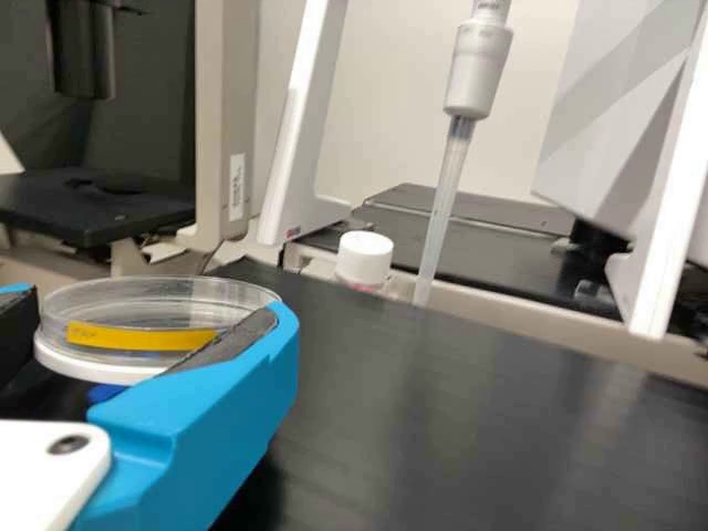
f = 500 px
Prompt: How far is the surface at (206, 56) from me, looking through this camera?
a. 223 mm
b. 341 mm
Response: b

